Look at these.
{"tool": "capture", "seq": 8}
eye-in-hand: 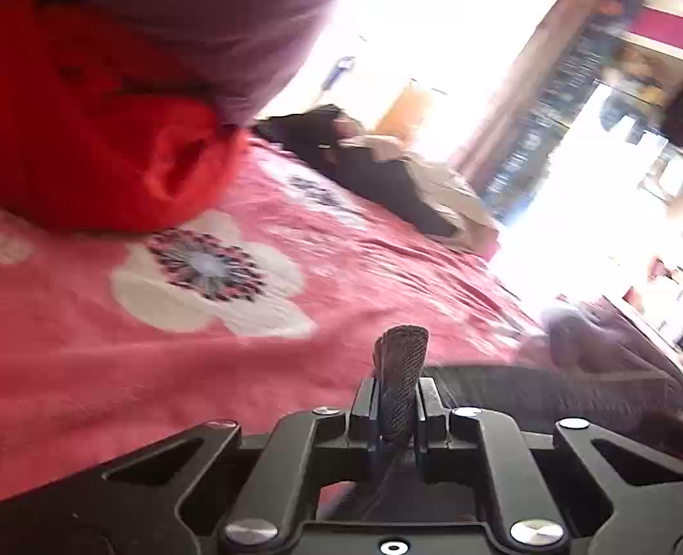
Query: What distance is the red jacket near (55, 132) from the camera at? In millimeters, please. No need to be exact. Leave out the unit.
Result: 284
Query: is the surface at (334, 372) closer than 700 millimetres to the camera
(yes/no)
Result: Yes
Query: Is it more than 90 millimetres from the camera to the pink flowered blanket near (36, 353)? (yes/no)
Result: Yes
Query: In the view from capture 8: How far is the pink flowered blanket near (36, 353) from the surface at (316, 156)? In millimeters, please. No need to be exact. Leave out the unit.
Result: 880
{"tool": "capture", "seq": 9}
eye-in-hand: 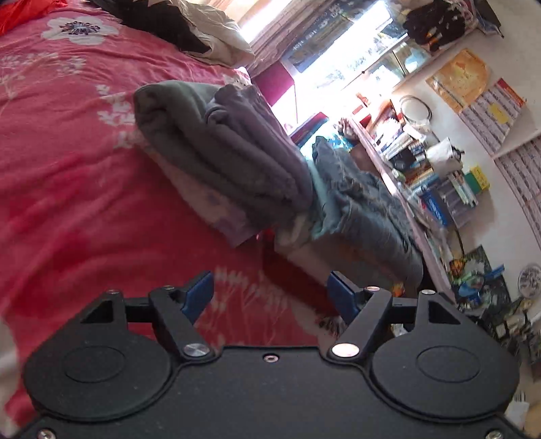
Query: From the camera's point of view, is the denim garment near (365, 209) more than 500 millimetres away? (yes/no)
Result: No
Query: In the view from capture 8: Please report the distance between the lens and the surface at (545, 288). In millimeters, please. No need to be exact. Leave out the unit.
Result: 1895
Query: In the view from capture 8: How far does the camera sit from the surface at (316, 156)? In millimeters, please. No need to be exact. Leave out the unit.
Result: 1033
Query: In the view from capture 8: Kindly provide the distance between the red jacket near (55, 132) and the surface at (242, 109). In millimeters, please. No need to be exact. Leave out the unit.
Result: 209
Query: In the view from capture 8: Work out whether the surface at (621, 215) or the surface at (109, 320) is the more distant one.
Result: surface at (621, 215)
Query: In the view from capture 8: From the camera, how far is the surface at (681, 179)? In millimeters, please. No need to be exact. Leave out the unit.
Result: 1698
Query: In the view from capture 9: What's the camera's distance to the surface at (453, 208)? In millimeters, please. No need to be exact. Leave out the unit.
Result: 1082
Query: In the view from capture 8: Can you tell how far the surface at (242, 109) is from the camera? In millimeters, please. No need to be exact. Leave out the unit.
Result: 454
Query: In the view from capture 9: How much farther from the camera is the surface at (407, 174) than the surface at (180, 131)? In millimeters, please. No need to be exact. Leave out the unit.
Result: 933
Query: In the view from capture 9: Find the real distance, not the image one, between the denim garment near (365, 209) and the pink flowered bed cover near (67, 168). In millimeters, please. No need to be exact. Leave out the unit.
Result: 359
